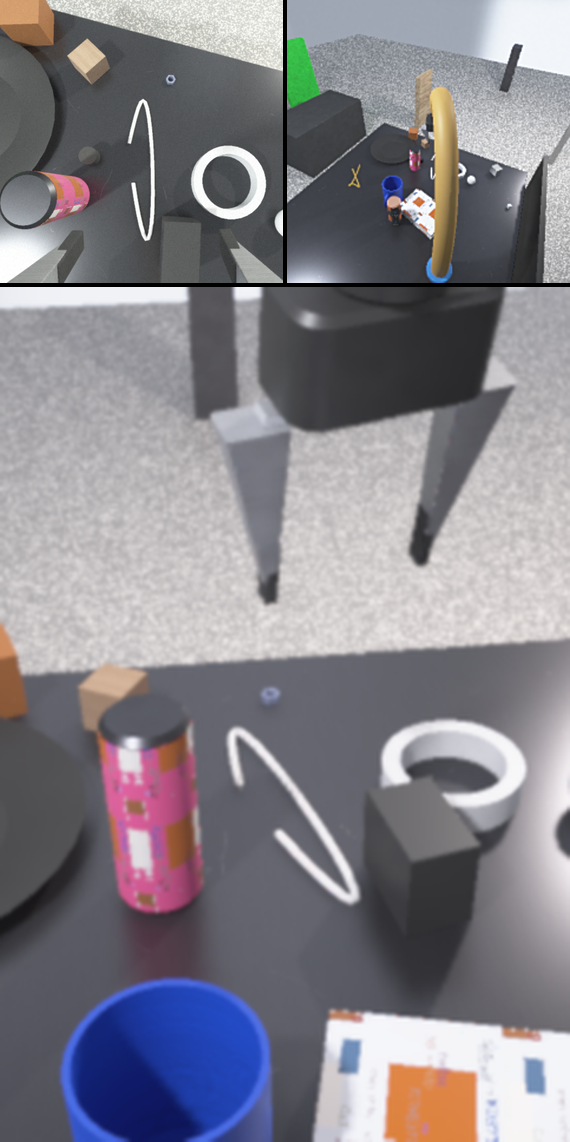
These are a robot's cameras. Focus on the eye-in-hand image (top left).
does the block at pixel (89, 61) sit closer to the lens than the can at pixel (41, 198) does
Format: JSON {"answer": false}
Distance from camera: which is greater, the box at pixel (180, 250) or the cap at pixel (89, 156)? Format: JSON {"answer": "cap"}
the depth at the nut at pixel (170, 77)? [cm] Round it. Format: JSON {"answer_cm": 40}
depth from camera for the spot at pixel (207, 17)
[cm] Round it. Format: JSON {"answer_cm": 120}
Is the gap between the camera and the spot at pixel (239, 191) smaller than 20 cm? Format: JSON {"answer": false}
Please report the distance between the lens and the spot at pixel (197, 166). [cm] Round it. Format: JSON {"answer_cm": 35}
